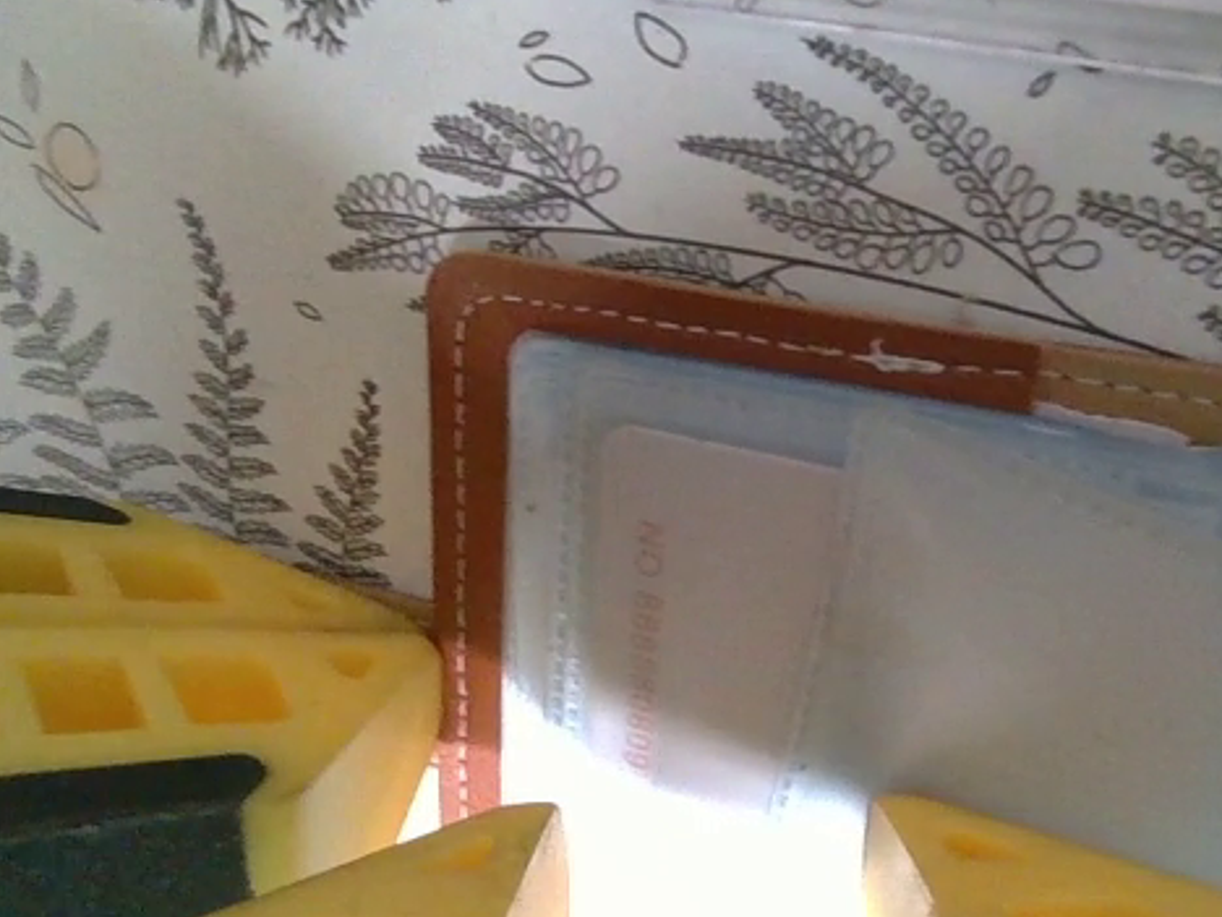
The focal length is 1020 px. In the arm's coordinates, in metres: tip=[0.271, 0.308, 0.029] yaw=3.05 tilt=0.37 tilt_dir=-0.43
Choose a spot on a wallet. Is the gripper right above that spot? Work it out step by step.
Wallet: at (784, 563)
Spot straight below the gripper: (755, 777)
Offset right in the image ≈ 0.003 m
Offset up in the image ≈ 0.023 m
Image right, in the arm's axes = (cos(yaw), sin(yaw)) = (cos(3.05), sin(3.05)) = (-0.996, 0.091)
Image up, in the arm's axes = (-sin(yaw), cos(yaw)) = (-0.091, -0.996)
Move = offset right × image right + offset up × image up = 0.003 × (-0.996, 0.091) + 0.023 × (-0.091, -0.996) = (-0.005, -0.023) m
Goal = tip + move = (0.271, 0.308) + (-0.005, -0.023) = (0.266, 0.285) m
Length of the move = √((-0.005)² + (-0.023)²) = 0.024 m
Lined up (within 0.02 m)? 0.024 ≥ 0.02, so no
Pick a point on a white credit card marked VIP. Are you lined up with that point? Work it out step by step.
White credit card marked VIP: at (708, 534)
Spot straight below the gripper: (755, 777)
Offset right in the image ≈ -0.005 m
Offset up in the image ≈ 0.026 m
Image right, in the arm's axes = (cos(yaw), sin(yaw)) = (cos(3.05), sin(3.05)) = (-0.996, 0.091)
Image up, in the arm's axes = (-sin(yaw), cos(yaw)) = (-0.091, -0.996)
Move = offset right × image right + offset up × image up = -0.005 × (-0.996, 0.091) + 0.026 × (-0.091, -0.996) = (0.003, -0.026) m
Goal = tip + move = (0.271, 0.308) + (0.003, -0.026) = (0.274, 0.282) m
Length of the move = √(0.003² + (-0.026)²) = 0.026 m
Lined up (within 0.02 m)? 0.026 ≥ 0.02, so no
